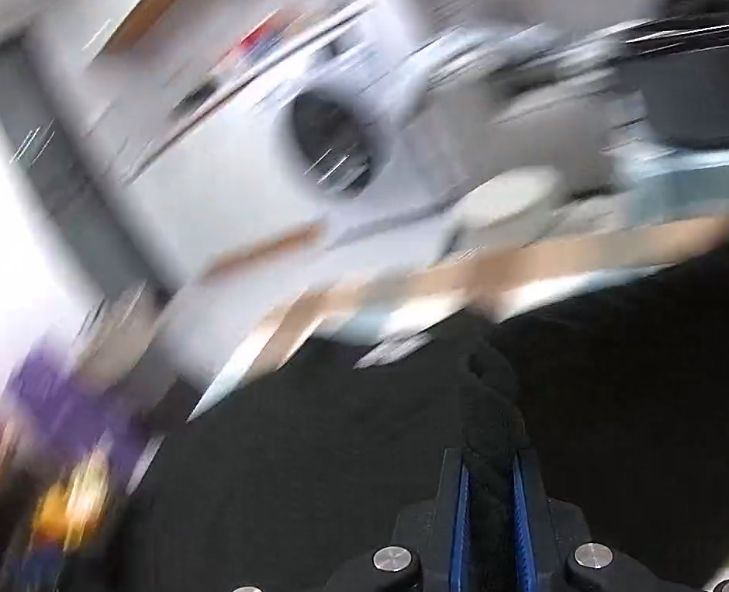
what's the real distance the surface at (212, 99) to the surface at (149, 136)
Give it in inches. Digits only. 47.1
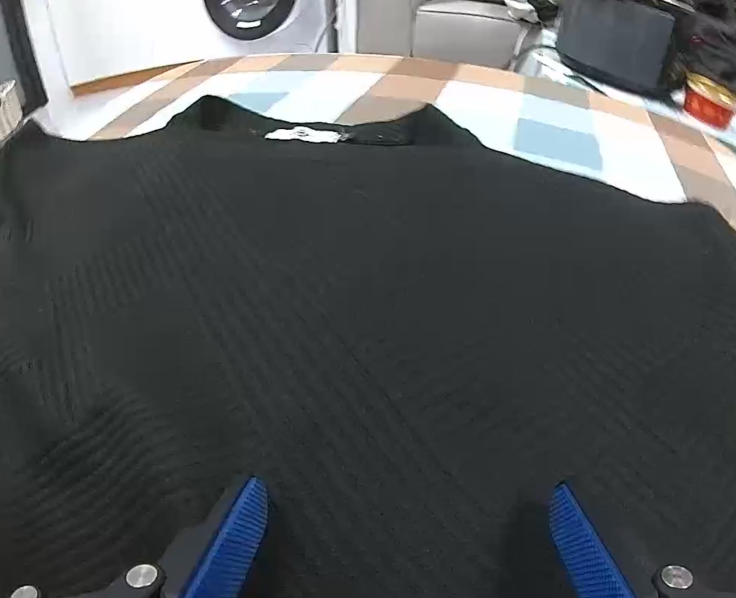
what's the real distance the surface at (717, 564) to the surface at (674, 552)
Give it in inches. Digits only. 0.7
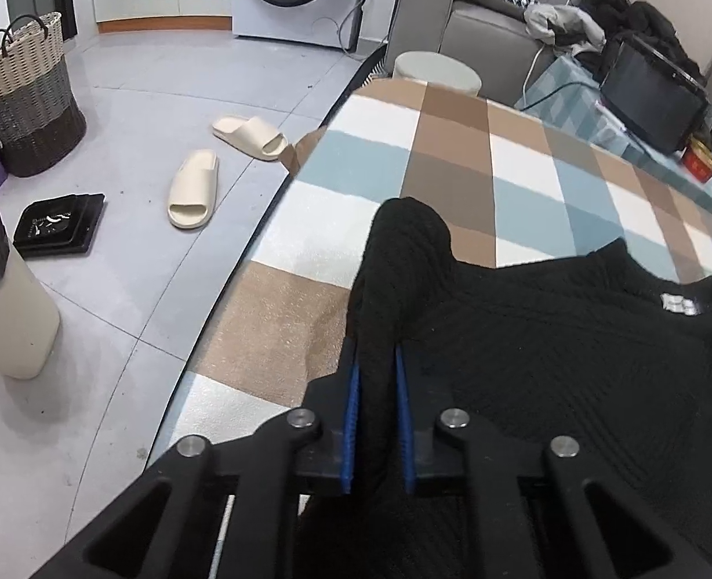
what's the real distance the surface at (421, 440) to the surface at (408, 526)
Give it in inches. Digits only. 3.0
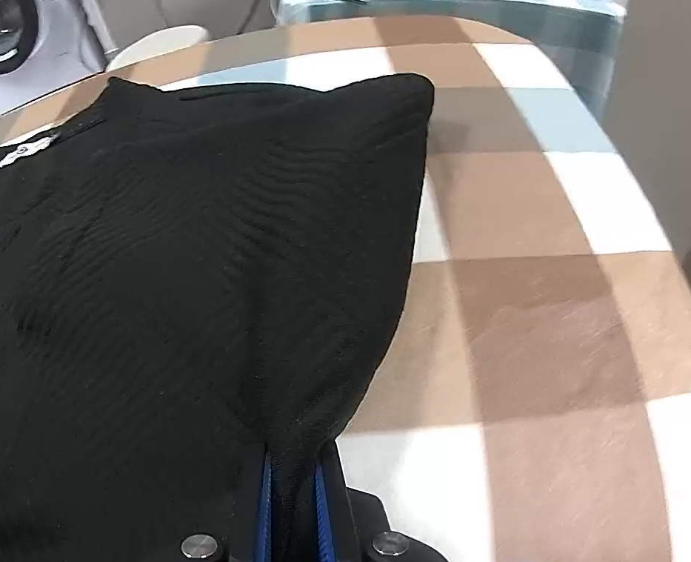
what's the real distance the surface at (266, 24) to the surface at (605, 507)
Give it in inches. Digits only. 62.6
